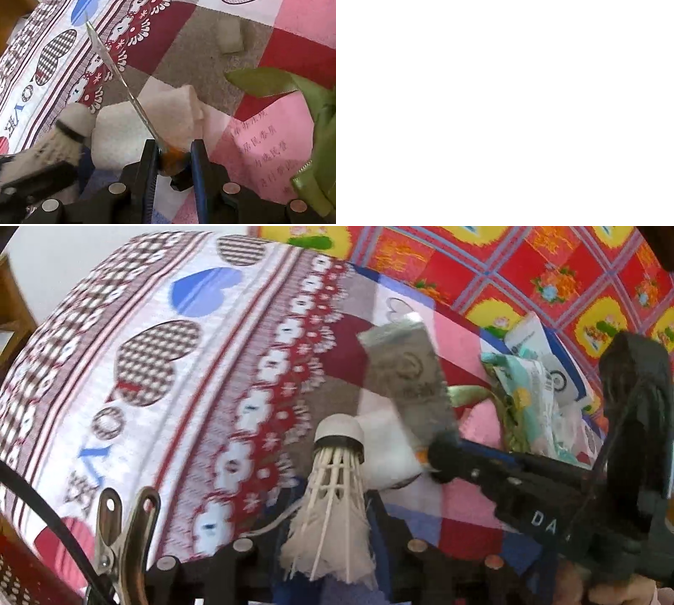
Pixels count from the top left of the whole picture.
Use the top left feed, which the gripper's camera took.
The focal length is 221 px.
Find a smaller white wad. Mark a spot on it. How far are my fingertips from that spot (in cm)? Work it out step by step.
Where the fingertips would meet: pixel (178, 150), depth: about 12.9 cm
Smaller white wad: pixel (229, 37), depth: about 16.6 cm
Ahead = object depth - fingertip depth = 16.6 - 12.9 = 3.7 cm
Right of the fingertips: about 4.1 cm
Down from the fingertips: about -7.7 cm
Total distance = sqrt(ahead^2 + right^2 + down^2) = sqrt(3.7^2 + 4.1^2 + (-7.7)^2) = 9.5 cm
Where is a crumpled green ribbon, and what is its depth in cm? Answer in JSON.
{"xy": [329, 114], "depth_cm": 8.3}
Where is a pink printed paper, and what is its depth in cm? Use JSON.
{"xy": [265, 146], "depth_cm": 10.9}
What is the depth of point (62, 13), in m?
0.298
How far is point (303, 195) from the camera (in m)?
0.079
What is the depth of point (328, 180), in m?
0.075
